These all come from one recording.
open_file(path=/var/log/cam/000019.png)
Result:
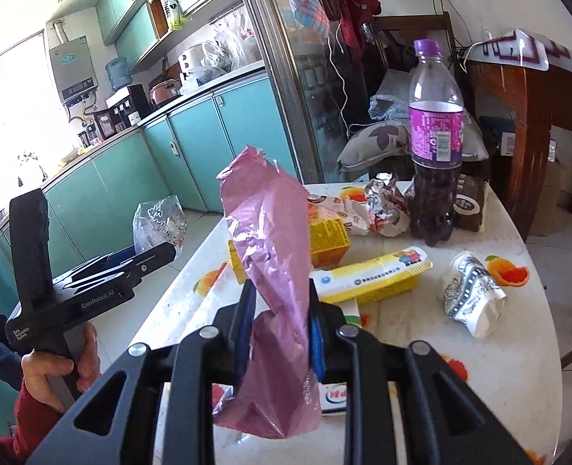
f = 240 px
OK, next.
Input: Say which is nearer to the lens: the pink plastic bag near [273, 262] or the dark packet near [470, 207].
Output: pink plastic bag
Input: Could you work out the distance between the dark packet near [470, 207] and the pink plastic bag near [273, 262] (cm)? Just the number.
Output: 31.9
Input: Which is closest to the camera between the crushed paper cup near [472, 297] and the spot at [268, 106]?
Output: crushed paper cup near [472, 297]
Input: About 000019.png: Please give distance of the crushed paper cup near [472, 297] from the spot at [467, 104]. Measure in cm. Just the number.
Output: 107.2
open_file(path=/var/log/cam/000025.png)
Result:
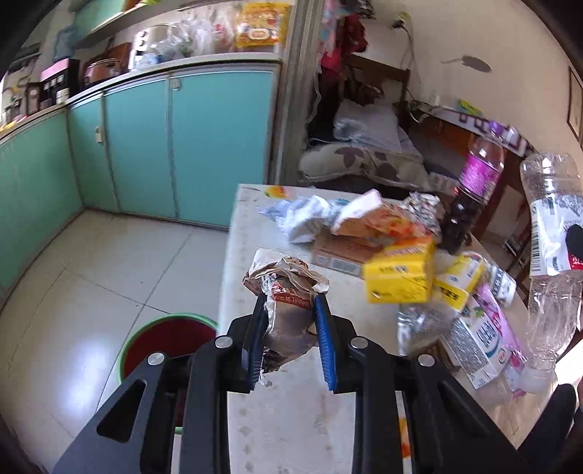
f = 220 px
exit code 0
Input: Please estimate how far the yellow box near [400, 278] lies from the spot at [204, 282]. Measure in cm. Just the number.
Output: 74.1
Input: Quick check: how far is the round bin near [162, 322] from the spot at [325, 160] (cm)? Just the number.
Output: 65.8
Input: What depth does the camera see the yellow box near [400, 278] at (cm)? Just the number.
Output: 16.7
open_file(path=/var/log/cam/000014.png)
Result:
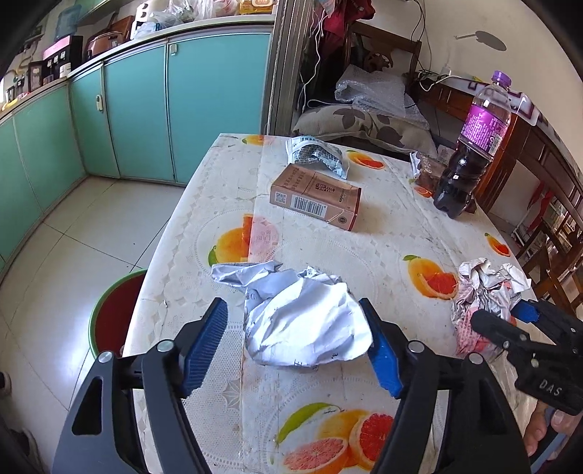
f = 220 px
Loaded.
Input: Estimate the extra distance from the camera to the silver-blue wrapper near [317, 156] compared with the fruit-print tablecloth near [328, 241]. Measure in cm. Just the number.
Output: 8.3
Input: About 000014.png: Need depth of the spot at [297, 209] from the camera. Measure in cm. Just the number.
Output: 22.1
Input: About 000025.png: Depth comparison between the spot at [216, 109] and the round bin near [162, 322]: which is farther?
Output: spot at [216, 109]
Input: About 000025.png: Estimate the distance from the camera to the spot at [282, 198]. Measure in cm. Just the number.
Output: 37.6
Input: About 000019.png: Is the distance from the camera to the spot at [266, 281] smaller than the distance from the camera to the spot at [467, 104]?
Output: yes
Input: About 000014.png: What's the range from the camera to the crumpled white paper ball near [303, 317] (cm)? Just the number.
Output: 9.5
